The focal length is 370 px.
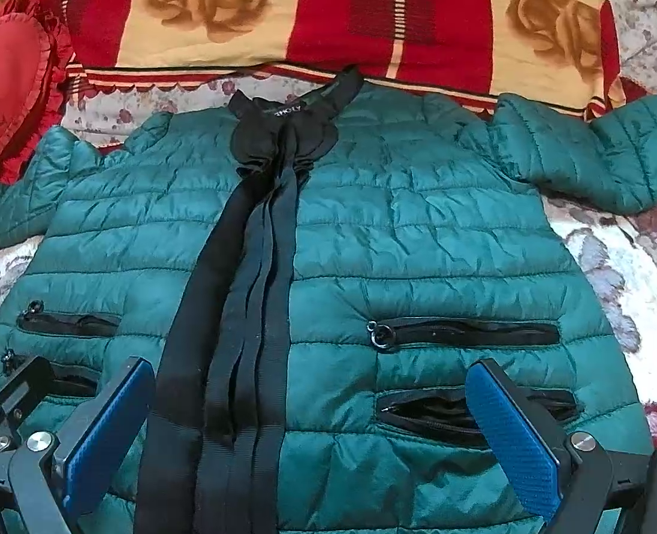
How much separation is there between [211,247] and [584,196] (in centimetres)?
34.0

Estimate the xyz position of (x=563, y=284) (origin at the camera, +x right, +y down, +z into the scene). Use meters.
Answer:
(0.152, 0.013, 0.205)

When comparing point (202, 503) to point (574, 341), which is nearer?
point (202, 503)

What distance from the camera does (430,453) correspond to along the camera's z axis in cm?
15.4

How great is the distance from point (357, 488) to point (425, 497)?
3.2cm

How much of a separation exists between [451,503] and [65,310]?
0.900 ft

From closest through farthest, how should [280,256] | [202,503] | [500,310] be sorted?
[202,503] < [500,310] < [280,256]

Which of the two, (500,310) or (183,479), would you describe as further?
(500,310)

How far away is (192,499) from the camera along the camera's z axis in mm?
146

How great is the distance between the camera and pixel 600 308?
19.0cm

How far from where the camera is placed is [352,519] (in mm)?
139

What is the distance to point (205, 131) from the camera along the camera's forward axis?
0.407 metres

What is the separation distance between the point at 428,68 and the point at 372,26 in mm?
94

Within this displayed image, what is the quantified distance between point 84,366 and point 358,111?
389 millimetres

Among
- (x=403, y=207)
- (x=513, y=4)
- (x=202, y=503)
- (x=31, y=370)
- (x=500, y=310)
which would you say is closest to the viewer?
(x=31, y=370)

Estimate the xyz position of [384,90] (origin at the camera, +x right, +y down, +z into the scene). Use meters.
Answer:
(0.075, -0.226, 0.435)

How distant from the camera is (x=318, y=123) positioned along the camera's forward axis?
1.304 ft

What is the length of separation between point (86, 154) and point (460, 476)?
18.01 inches

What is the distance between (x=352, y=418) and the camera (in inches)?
6.59

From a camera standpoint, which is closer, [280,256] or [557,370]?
[557,370]

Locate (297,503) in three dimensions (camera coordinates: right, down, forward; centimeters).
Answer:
(-1.3, 10.7, 14.3)

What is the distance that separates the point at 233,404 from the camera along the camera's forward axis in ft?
0.574

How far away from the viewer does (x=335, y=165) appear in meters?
0.318
